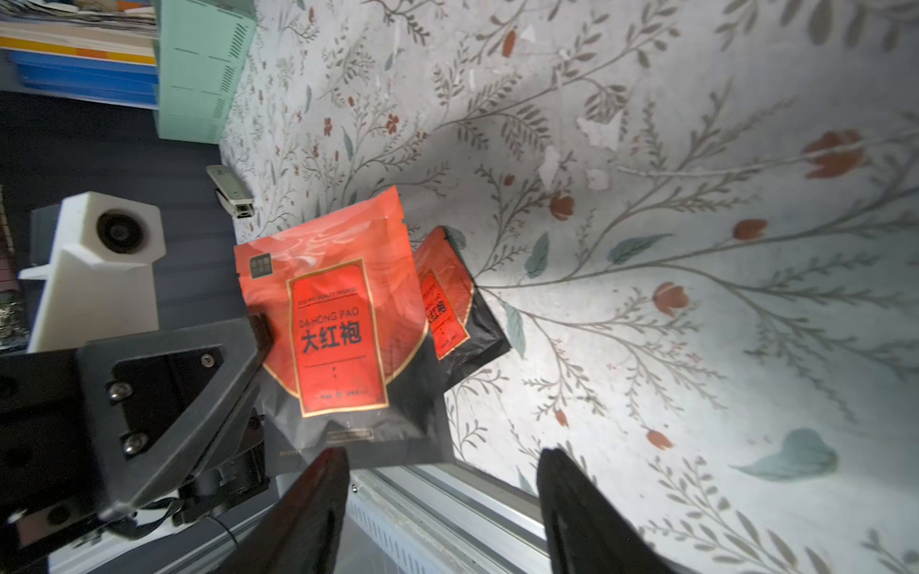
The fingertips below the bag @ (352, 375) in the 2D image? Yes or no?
Yes.
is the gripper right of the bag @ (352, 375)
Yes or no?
yes
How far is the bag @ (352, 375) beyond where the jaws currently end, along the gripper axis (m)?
Still 0.027 m.
